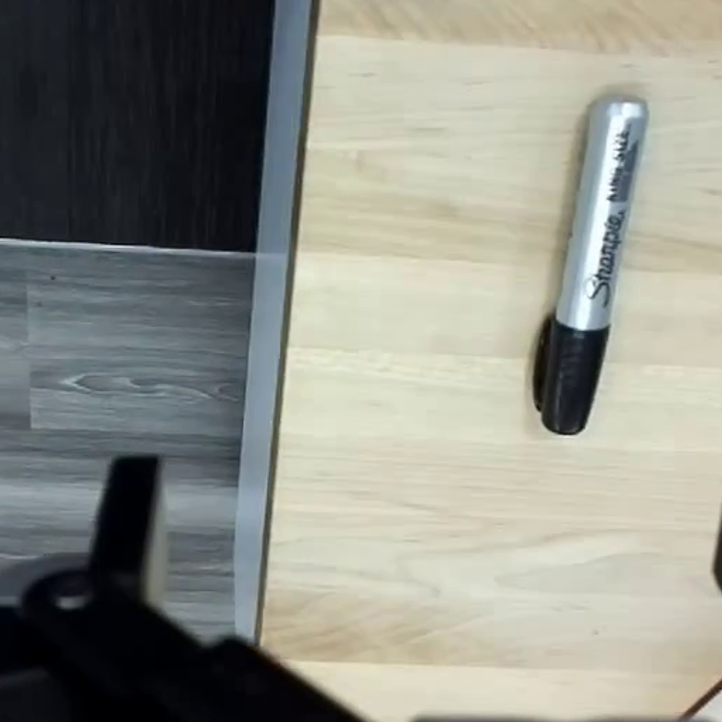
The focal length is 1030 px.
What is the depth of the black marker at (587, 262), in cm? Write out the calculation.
Physical size ≈ 13.7 cm
Edges: (553, 433), (621, 96)
Apparent size = √((621 - 553)² + (433 - 96)²) = 344 px
Depth = focal length · physical size / apparent size = 1030 · 13.7 / 344 = 41.0 cm
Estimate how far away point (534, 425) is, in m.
0.458
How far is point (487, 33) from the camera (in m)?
0.384
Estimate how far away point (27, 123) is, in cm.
122.7
